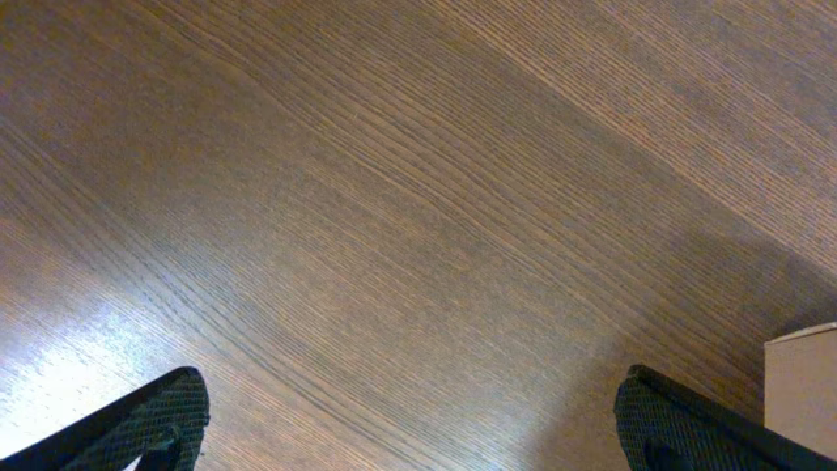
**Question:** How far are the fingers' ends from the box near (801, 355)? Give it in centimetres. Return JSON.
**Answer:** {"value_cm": 26.8}

